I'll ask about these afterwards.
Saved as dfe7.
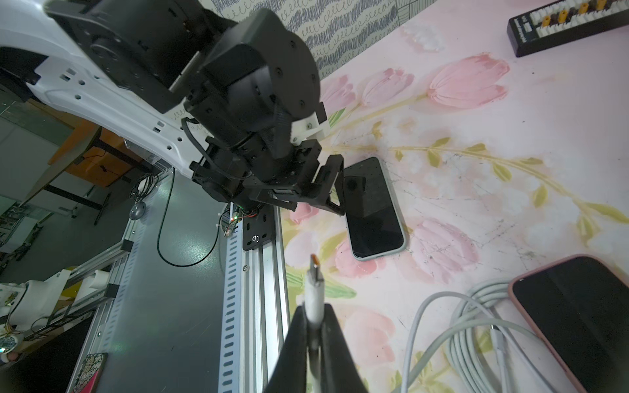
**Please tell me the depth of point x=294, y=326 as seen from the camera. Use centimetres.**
8.0

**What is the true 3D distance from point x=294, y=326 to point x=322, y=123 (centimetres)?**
26.9

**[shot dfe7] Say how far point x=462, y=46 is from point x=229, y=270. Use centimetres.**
57.2

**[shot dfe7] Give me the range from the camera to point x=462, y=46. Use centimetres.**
39.0

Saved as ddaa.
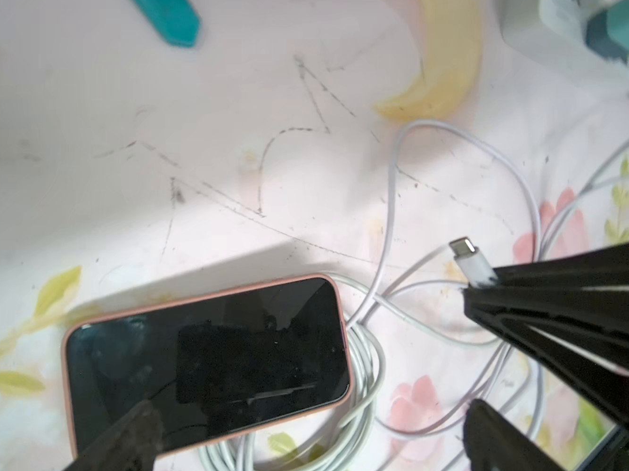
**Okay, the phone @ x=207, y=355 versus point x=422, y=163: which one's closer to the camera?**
phone @ x=207, y=355

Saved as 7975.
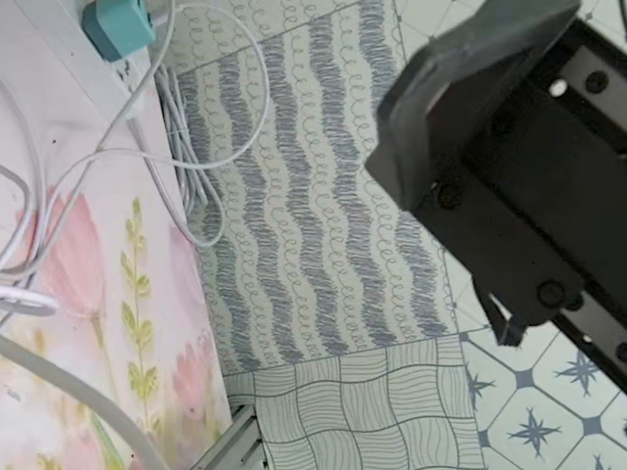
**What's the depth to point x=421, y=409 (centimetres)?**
74.5

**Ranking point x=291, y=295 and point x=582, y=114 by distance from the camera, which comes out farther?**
point x=291, y=295

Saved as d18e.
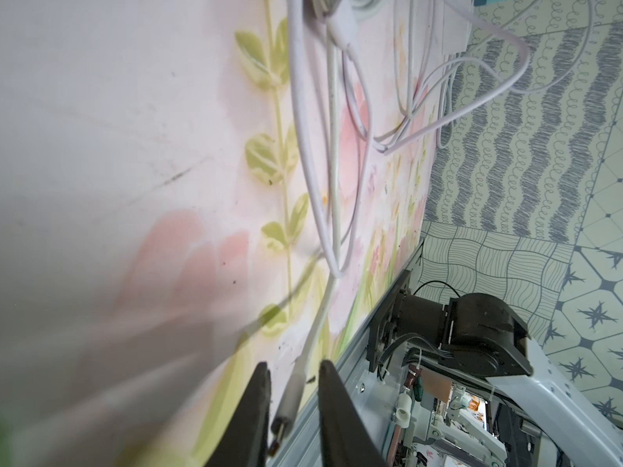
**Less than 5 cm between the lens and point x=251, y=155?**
no

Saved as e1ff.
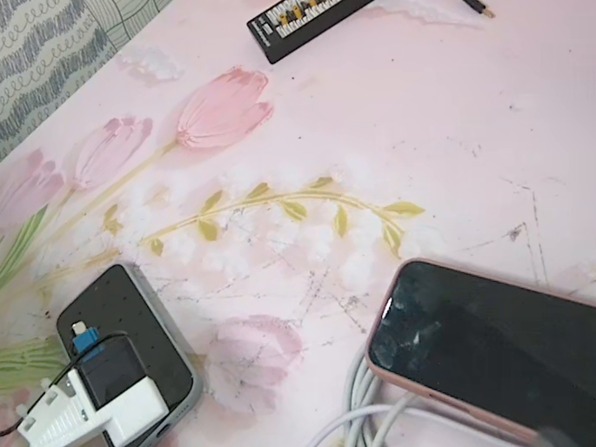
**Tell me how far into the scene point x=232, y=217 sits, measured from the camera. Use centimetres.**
49.5

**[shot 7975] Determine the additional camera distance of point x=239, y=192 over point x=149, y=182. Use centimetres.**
14.0

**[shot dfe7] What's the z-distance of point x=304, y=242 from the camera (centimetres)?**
36.7

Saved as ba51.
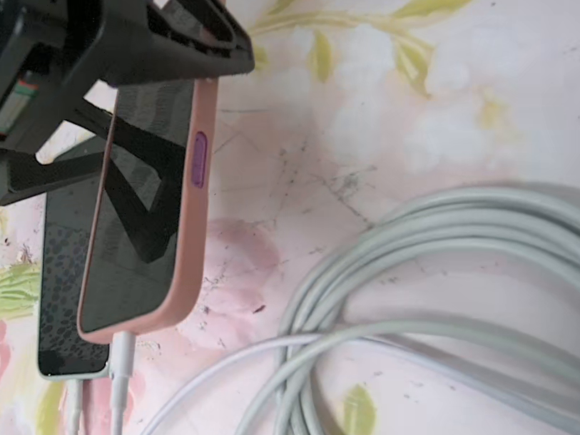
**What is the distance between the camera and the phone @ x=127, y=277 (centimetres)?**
16.9

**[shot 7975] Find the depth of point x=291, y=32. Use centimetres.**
75.8

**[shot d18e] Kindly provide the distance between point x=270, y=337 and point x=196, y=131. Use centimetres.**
9.6

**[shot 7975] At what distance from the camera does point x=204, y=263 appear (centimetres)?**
78.2

